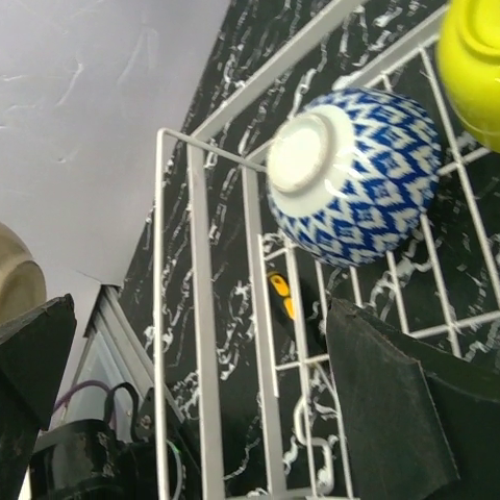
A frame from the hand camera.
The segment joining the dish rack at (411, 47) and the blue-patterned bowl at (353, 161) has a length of 9.6 cm.
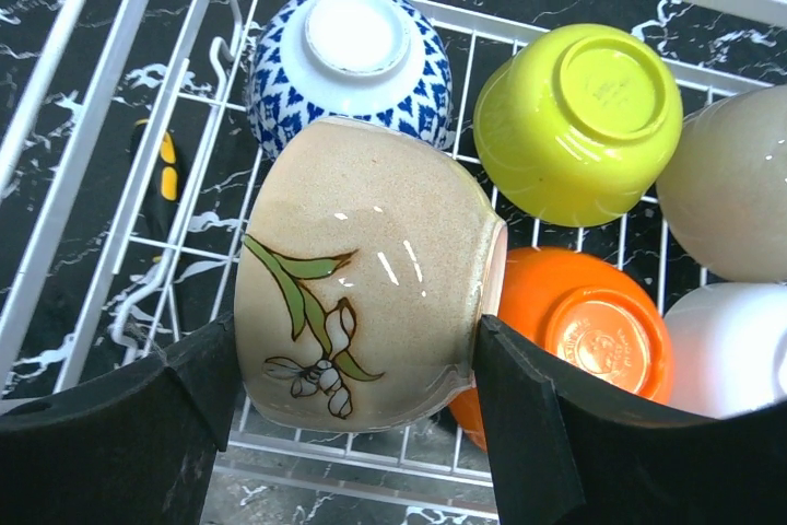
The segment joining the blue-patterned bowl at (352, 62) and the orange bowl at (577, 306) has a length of 14.5 cm.
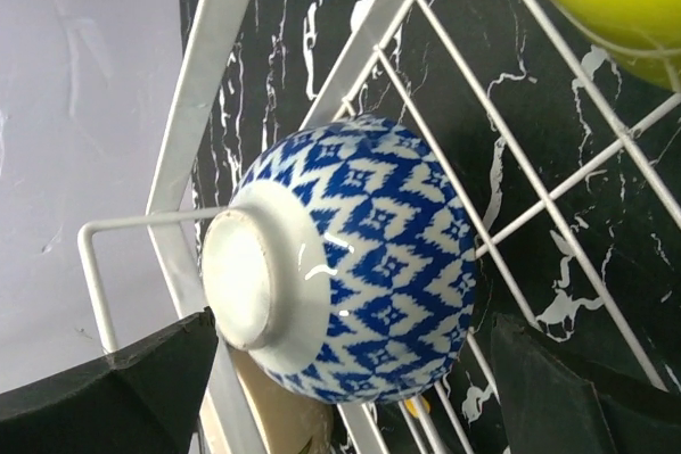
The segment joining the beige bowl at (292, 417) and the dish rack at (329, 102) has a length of 18.9 cm.
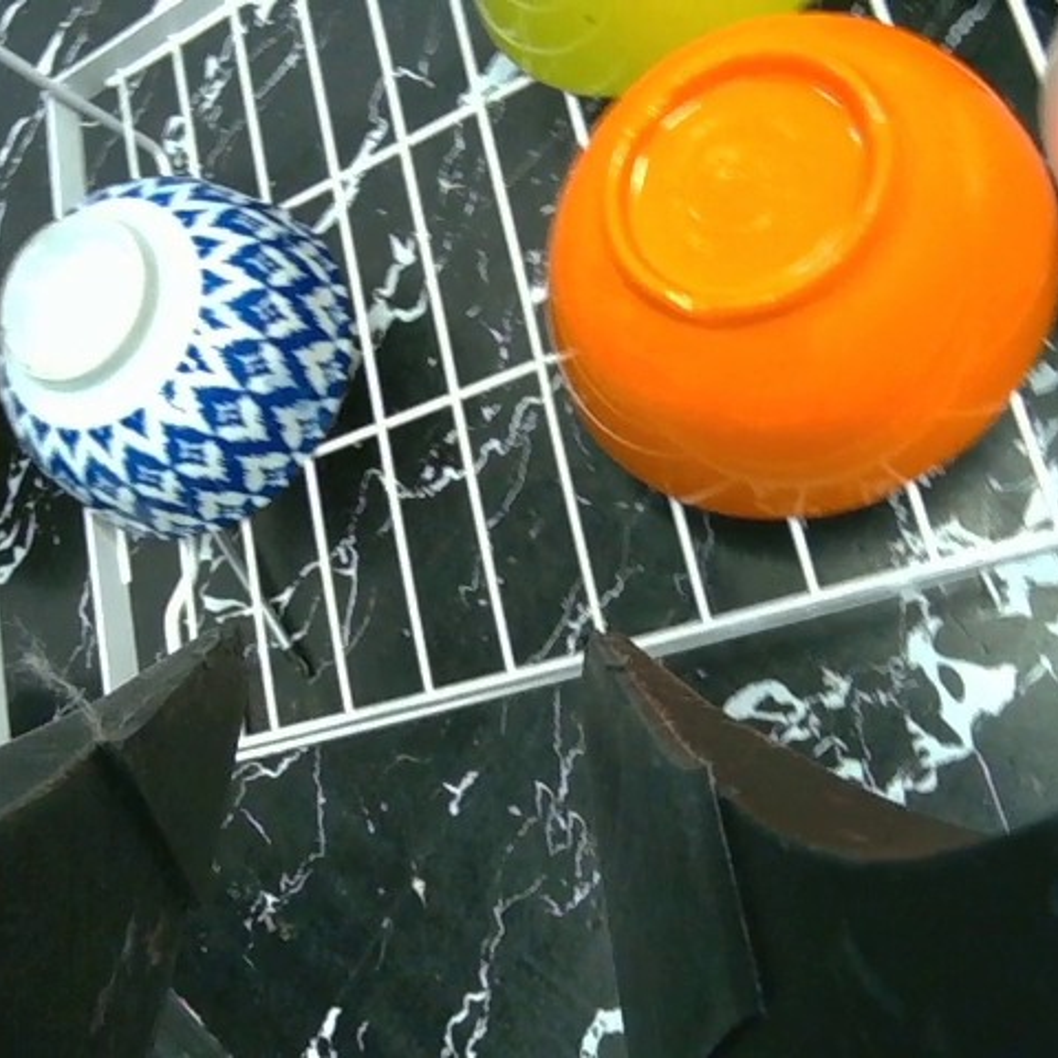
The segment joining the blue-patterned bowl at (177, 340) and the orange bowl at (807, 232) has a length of 16.2 cm.
